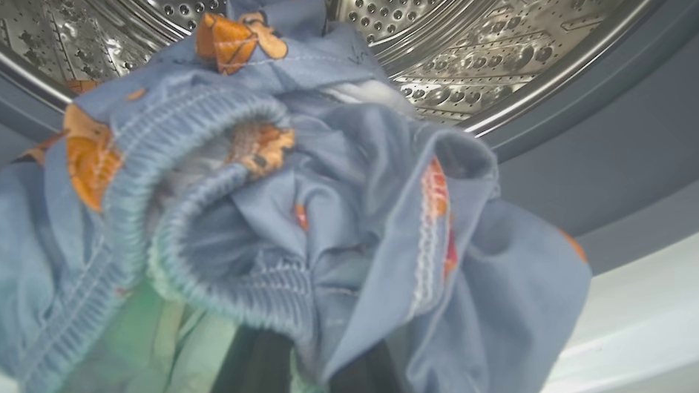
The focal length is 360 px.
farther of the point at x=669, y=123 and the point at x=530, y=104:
The point at x=530, y=104
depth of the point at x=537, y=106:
0.157 m
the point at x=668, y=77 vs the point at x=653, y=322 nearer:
The point at x=668, y=77
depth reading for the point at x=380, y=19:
0.396 m
